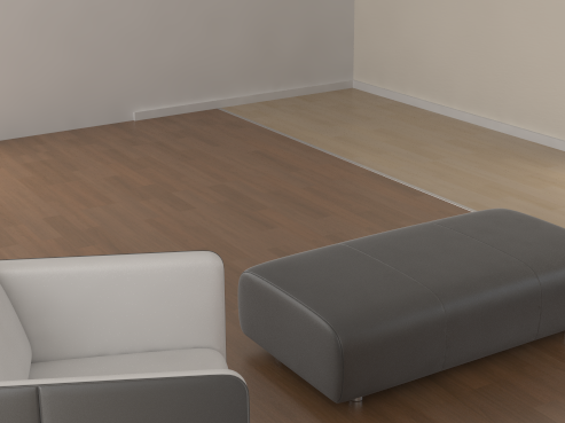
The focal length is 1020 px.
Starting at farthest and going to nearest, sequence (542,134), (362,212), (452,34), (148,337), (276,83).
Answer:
(276,83) > (452,34) > (542,134) > (362,212) > (148,337)

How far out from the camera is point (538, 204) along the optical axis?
5.35 m

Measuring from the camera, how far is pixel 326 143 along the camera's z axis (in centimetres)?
647

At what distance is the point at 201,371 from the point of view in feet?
7.44

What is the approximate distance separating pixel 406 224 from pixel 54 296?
2.53 m

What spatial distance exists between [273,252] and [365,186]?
1.10m

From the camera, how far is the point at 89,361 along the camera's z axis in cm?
292

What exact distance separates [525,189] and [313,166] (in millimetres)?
1214

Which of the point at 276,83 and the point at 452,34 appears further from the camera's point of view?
the point at 276,83

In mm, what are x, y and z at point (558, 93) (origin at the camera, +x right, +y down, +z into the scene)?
(1678, -721, 6259)

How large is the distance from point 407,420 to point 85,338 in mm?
1096

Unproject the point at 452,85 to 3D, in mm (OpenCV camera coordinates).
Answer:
(1168, -872, 7054)

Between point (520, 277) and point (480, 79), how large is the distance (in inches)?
134

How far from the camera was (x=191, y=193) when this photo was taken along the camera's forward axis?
218 inches

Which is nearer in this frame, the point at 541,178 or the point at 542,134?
the point at 541,178

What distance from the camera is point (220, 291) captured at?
2.96 meters

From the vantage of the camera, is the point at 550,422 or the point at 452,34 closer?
the point at 550,422

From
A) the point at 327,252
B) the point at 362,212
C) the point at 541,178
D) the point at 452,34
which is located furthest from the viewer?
the point at 452,34

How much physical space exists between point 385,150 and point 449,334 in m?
2.95

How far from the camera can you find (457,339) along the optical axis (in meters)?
3.49

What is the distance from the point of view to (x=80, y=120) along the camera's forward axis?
6.86 metres

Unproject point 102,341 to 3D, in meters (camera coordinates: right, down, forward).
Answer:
(-0.52, 0.38, 2.96)

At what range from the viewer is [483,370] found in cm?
366
